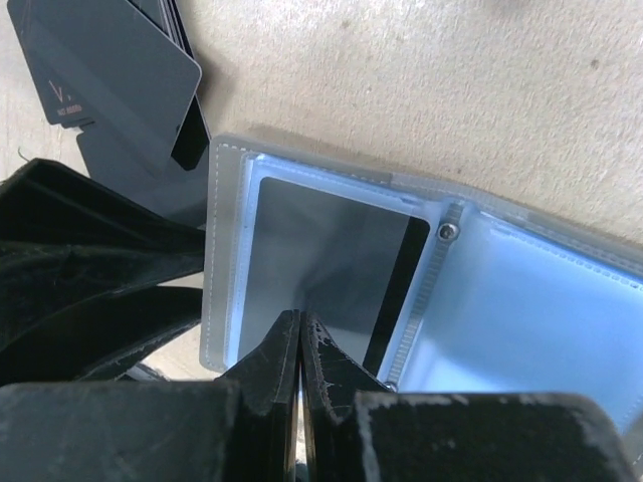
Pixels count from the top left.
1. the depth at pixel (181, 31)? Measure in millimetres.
159 mm
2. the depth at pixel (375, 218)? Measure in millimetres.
130 mm
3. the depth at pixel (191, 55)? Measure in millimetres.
161 mm
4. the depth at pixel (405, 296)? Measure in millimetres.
139 mm
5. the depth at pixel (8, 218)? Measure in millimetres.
120 mm
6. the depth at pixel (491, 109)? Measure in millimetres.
124 mm
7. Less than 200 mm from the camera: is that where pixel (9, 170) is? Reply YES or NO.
NO
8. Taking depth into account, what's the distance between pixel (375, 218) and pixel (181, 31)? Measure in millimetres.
102 mm
